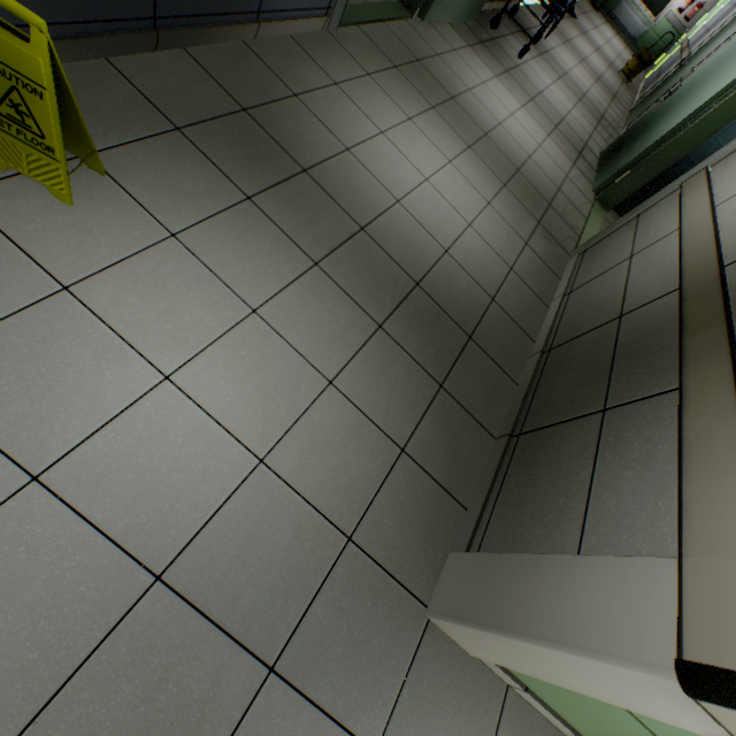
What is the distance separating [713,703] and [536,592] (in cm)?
51

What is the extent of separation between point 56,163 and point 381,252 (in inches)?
62.7

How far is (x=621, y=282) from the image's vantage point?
250 centimetres

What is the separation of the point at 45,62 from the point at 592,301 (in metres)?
3.04

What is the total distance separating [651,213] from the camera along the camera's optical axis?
2984 mm

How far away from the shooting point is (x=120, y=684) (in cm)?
108

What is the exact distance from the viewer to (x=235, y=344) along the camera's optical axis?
1.65 m

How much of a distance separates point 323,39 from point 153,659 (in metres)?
4.07

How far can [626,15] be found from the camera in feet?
37.8

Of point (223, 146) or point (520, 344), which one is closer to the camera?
point (223, 146)

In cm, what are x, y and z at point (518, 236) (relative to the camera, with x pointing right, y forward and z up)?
(136, 334, 120)

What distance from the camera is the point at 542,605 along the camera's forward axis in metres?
1.21

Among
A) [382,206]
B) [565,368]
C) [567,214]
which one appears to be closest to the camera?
[565,368]

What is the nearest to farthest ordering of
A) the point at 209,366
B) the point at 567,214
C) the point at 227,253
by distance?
the point at 209,366, the point at 227,253, the point at 567,214

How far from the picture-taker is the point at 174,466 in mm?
1358

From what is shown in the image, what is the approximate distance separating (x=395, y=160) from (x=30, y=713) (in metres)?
3.33

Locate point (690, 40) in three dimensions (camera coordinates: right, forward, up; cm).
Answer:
(788, 899, 799)

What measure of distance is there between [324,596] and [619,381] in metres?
1.64

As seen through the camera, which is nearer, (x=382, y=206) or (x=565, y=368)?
(x=565, y=368)

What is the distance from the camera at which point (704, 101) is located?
12.3 feet

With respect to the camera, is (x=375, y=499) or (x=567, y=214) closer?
(x=375, y=499)

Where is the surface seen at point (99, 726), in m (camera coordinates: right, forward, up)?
(-0.75, 1.03, -1.00)

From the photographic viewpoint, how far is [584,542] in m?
1.29
